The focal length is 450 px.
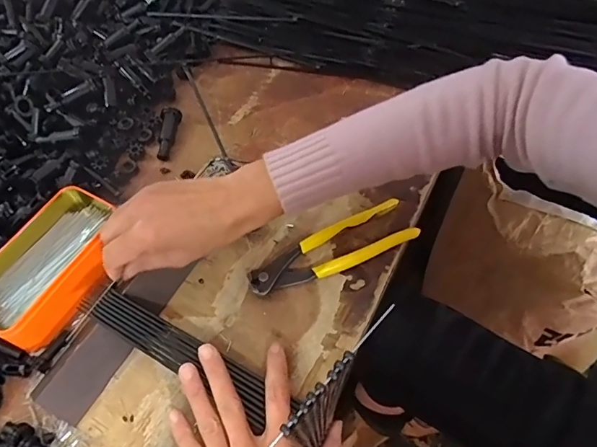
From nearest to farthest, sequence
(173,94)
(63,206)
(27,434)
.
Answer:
(27,434)
(63,206)
(173,94)

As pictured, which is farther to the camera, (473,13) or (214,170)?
(473,13)

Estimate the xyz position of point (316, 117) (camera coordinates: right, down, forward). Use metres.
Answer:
(0.021, -0.124, 0.527)

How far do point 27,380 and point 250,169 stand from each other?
26.8cm

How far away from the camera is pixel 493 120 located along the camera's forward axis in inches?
13.60

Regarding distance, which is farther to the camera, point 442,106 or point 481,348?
point 481,348

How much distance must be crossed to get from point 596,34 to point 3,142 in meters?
0.68

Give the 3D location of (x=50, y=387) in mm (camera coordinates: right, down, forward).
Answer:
(-200, 133, 361)

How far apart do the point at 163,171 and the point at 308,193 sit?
21.4 centimetres

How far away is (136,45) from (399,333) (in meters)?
0.48

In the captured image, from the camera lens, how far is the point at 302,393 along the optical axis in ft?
1.22

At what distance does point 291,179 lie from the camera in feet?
1.18

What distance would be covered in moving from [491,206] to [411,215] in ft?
1.01

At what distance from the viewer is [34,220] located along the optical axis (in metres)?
0.43

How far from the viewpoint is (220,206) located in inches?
14.47

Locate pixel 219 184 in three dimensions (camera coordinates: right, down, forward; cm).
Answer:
(-6.7, -3.2, 37.7)

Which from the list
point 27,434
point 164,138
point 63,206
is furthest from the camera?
point 164,138

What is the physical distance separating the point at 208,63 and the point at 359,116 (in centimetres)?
29.6

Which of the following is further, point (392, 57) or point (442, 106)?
point (392, 57)

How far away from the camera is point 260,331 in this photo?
403 mm

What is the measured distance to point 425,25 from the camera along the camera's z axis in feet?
1.82

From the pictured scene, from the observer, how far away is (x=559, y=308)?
64.7 centimetres

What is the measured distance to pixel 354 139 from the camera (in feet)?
1.19
